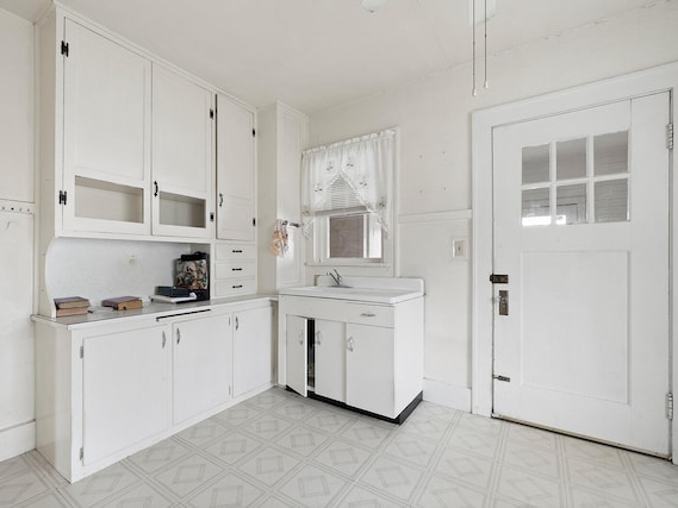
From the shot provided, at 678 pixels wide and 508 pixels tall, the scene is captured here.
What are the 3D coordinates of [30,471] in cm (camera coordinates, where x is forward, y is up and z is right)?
(173, -121, -172)

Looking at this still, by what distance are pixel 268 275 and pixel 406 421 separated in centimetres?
169

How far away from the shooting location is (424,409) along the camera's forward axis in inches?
101

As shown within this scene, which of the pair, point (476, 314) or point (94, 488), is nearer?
point (94, 488)

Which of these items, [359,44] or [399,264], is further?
[399,264]

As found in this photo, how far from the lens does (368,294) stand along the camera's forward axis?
268 cm

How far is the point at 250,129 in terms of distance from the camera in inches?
122

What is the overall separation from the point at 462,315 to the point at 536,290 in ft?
1.71

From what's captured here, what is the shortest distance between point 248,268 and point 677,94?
3.17 meters

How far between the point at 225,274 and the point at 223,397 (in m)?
1.01

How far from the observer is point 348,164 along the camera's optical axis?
3028mm

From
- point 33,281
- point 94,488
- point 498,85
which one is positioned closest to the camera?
point 94,488

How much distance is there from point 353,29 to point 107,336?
2414mm

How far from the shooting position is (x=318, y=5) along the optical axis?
1922 mm

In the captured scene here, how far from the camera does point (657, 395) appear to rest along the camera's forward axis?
2008mm

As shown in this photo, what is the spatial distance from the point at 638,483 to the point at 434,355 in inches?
49.0

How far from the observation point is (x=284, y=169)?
124 inches

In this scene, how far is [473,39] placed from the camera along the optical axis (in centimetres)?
225

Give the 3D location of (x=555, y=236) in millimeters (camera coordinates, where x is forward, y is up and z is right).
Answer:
(2267, 120, 1436)

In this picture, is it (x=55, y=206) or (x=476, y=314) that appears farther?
(x=476, y=314)

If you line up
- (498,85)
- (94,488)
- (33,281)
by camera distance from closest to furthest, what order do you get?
(94,488), (33,281), (498,85)

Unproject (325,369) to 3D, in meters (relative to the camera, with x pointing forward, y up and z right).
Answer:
(2.59, -0.91, -0.11)

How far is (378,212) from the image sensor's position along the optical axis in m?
2.88
